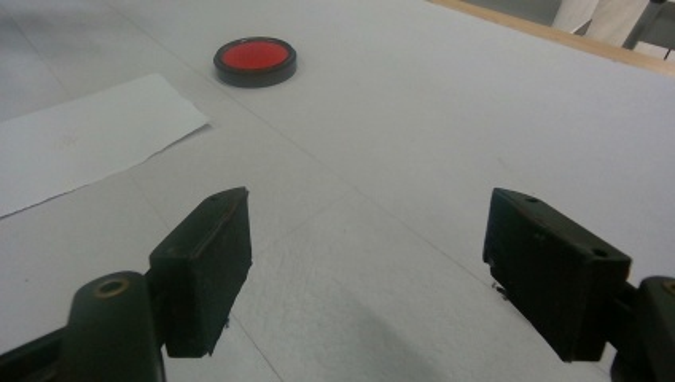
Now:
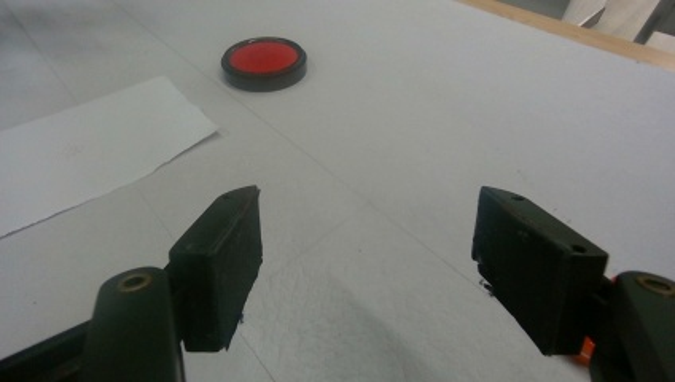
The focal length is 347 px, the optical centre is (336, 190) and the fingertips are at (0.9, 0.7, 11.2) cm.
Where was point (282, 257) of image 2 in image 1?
[269, 237]
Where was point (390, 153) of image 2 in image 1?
[379, 145]
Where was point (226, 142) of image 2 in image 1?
[218, 133]
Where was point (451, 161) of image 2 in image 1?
[441, 155]
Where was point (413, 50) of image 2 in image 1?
[402, 50]
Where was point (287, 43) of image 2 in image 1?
[278, 43]
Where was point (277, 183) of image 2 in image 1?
[266, 171]
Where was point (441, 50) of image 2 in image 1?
[430, 51]
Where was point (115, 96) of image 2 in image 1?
[109, 91]
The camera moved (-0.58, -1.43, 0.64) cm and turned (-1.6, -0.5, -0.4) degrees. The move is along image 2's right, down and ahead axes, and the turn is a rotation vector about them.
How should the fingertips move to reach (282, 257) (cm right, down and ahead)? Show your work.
Same point in image 1: (269, 237)
Lens distortion: small
Corrected for the turn = (269, 237) rotated by (1.6, 0.5, 0.4) degrees = (272, 227)
Parallax in y = 227 - 257 = -30 px
Pixels from centre = 227 - 190 = 37 px
Depth = (focal length * move down - pixels from centre * move ahead) / parallax = (347 * (-1.43) - 37 * 0.64) / (-30) = (-496.21 - 23.68) / (-30) = -519.89 / (-30) = 17.3 cm
Right of the camera = (x - centre x) * depth / focal length = (282 - 336) * 17.3 / 347 = -2.7 cm
Down from the camera = (y - centre y) * depth / focal length = (257 - 190) * 17.3 / 347 = 3.3 cm
From the fingertips = (right, down, depth) - fingertips = (-2.7, 3.3, 17.3) - (0.9, 0.7, 11.2) = (-3.6, 2.6, 6.1) cm
Between the fingers? no
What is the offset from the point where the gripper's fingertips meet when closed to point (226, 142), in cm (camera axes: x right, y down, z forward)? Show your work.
Same point in image 1: (218, 133)
Lens distortion: small
Corrected for the turn = (218, 133) rotated by (1.6, 0.5, 0.4) degrees = (221, 122)
Parallax in y = 122 - 142 = -20 px
Pixels from centre = 122 - 190 = -68 px
Depth = (focal length * move down - pixels from centre * move ahead) / parallax = (347 * (-1.43) - (-68) * 0.64) / (-20) = (-496.21 - (-43.52)) / (-20) = -452.69 / (-20) = 22.6 cm
Right of the camera = (x - centre x) * depth / focal length = (226 - 336) * 22.6 / 347 = -7.2 cm
Down from the camera = (y - centre y) * depth / focal length = (142 - 190) * 22.6 / 347 = -3.1 cm
From the fingertips = (right, down, depth) - fingertips = (-7.2, -3.1, 22.6) - (0.9, 0.7, 11.2) = (-8.1, -3.8, 11.4) cm
Between the fingers? no
